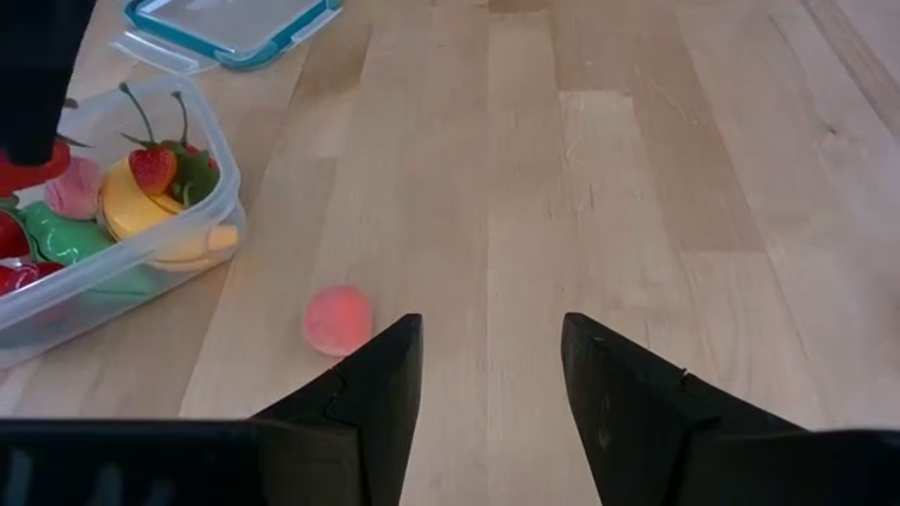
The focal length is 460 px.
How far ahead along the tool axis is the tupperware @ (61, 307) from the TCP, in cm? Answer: About 8.6 cm.
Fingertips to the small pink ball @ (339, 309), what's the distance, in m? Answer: About 0.112 m.
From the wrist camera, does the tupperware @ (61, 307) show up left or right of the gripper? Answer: Left.
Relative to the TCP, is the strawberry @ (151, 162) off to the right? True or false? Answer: False.
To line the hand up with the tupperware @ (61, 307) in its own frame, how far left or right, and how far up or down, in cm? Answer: Left by 18.8 cm; down by 3.5 cm.
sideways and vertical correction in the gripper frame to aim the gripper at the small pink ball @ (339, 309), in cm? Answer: Left by 6.2 cm; down by 3.6 cm.
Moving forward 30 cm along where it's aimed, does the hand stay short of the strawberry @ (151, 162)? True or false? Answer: False.
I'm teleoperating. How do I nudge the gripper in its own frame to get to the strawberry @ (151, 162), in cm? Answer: Left by 16.7 cm; up by 2.2 cm; forward by 13.9 cm.
